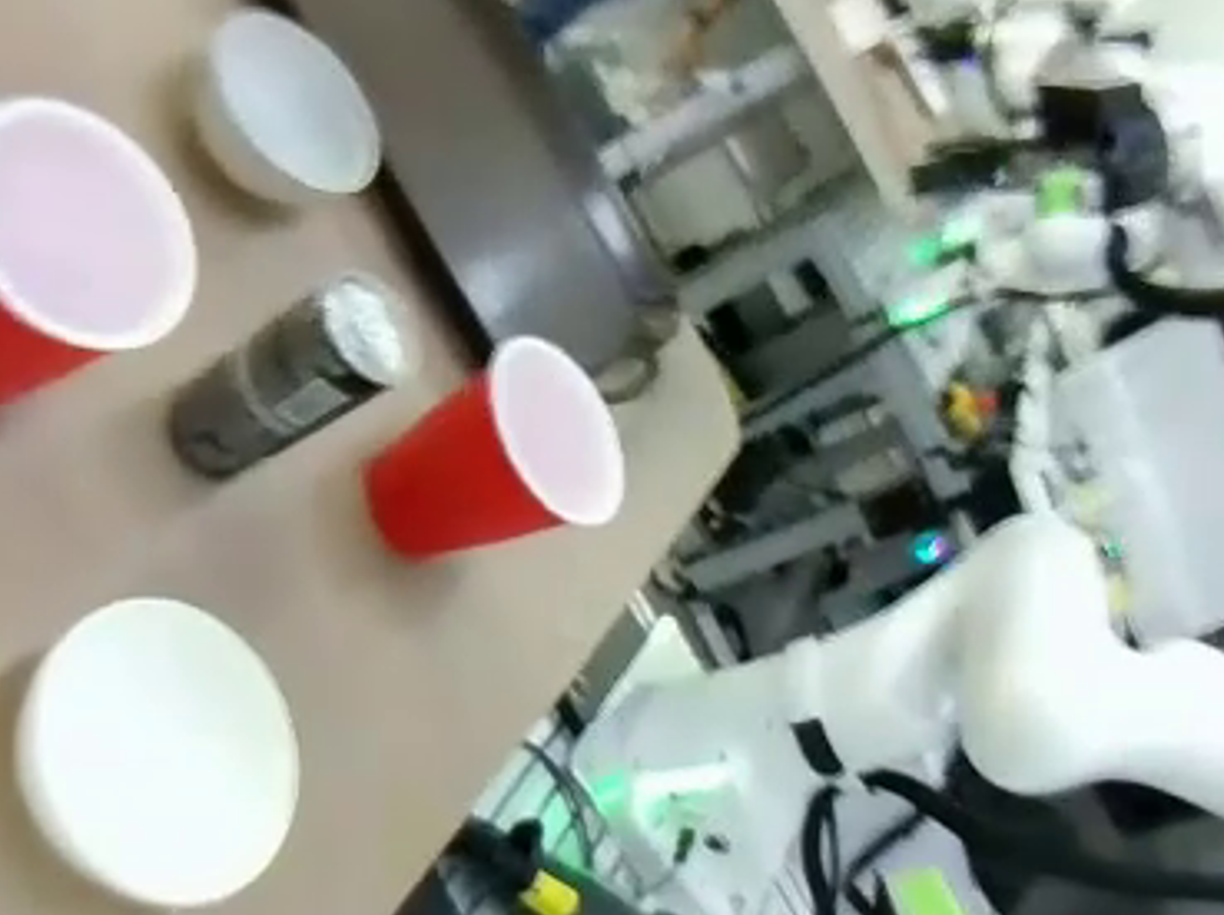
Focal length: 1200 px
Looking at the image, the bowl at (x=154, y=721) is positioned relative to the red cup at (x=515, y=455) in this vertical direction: down.
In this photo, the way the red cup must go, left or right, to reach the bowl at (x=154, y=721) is left.
